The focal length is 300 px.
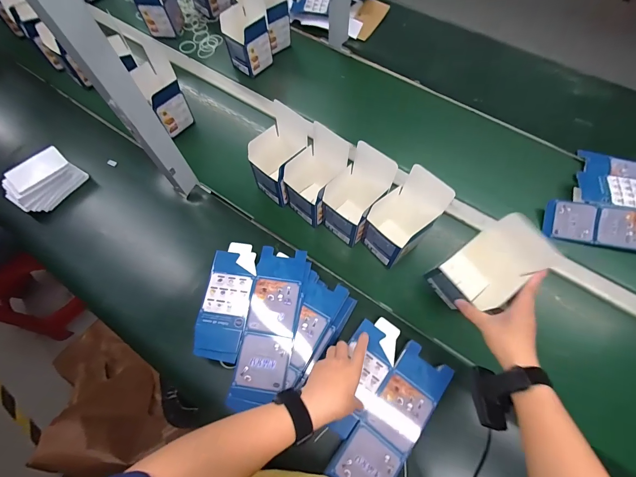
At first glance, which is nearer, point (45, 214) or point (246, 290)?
point (246, 290)

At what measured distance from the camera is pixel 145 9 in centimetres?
77.3

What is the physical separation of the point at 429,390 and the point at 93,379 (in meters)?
1.04

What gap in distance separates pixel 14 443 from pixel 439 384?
1.43 meters

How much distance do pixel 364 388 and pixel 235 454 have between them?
0.22 metres

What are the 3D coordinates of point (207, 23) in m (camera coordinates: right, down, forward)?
(-0.312, -0.609, 0.861)

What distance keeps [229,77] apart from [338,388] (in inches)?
30.51

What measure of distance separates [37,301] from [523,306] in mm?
1510

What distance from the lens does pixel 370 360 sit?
48.8 centimetres

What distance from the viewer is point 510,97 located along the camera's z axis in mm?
799

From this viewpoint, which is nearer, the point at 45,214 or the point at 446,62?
the point at 45,214

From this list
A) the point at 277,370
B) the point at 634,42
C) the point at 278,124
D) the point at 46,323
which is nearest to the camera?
the point at 277,370

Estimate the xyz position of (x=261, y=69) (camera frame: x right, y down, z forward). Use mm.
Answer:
(-145, -435, 782)

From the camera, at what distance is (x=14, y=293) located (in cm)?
105.5

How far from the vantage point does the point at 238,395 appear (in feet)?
1.47

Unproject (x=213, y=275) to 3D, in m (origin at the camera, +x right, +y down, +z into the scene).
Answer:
(-0.178, 0.063, 0.520)

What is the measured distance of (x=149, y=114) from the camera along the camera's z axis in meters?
0.47

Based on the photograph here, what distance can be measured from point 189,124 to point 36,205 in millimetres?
345

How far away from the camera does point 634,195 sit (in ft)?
1.93

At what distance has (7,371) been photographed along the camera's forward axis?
43.28 inches

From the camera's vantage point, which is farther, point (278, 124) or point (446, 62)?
point (446, 62)

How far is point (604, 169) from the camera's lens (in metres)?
0.64

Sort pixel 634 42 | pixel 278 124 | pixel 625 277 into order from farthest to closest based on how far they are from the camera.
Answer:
pixel 634 42
pixel 625 277
pixel 278 124
